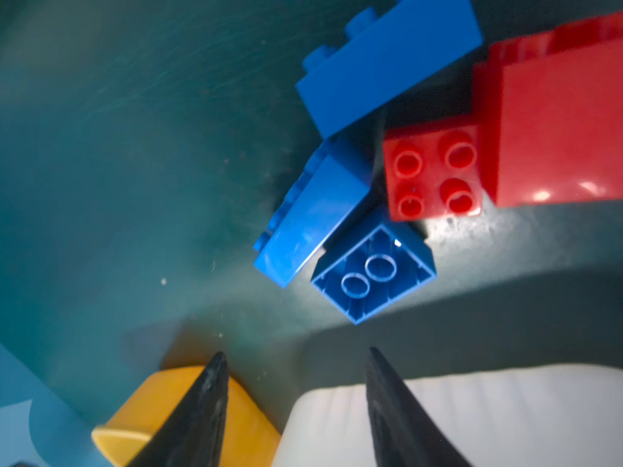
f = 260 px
Measured point to point, the blurred red brick at x=570, y=121 and the spot at pixel x=351, y=414 are 17.4 centimetres apart.
Measured from the camera, the spot at pixel x=122, y=96 is 13.4 centimetres away.
Looking at the spot at pixel x=563, y=170 and the spot at pixel x=156, y=165, the camera sits closer to the spot at pixel x=563, y=170.
In this image, the depth of the blurred red brick at x=570, y=121 is roughly 7.2 centimetres.
